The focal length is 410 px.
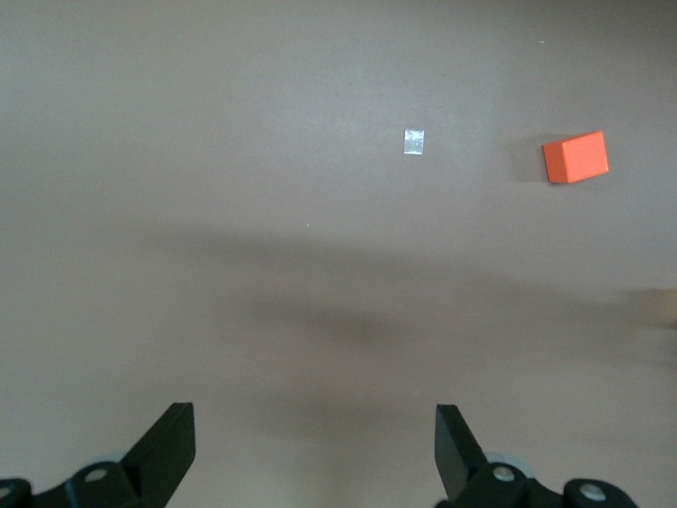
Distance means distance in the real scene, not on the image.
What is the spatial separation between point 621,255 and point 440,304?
0.25 meters

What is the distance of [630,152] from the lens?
52.0cm

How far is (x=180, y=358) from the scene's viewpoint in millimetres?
579

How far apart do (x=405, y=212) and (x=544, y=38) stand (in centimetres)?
26.6

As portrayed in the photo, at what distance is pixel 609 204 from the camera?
0.53 metres

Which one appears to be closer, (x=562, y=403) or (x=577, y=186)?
(x=577, y=186)

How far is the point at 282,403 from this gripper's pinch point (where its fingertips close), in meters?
0.46

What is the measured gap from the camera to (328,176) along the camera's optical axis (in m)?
0.53

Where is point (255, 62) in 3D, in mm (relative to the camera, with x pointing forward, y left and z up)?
(499, 106, 239)

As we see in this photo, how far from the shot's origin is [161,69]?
1.639 ft

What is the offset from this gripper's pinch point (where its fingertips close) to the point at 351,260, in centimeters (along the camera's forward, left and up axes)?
(38.6, -2.4, 5.9)

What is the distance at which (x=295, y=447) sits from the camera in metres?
0.61

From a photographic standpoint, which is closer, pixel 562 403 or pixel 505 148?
pixel 505 148

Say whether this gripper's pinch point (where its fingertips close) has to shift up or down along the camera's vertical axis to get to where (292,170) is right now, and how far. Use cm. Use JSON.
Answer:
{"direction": "up", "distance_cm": 17.4}

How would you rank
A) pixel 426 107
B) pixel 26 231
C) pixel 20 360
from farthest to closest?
pixel 20 360 → pixel 26 231 → pixel 426 107

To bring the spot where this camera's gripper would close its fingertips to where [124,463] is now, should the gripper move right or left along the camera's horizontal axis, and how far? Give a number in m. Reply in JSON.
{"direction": "left", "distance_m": 0.052}

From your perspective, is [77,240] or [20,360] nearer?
[77,240]

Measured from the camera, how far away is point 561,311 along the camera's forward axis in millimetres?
564

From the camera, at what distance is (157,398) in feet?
1.94

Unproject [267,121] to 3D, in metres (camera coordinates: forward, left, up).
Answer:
(0.513, 0.094, 0.172)

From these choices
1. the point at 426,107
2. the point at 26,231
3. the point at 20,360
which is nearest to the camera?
the point at 426,107

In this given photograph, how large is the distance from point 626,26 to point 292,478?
29.66 inches

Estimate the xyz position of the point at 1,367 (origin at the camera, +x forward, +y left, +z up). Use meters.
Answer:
(0.583, 0.487, -0.156)

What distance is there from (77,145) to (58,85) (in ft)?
0.24

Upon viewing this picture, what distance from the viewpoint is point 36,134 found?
0.52 metres

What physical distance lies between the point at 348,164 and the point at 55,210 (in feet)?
1.28

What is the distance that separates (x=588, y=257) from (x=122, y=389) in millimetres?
680
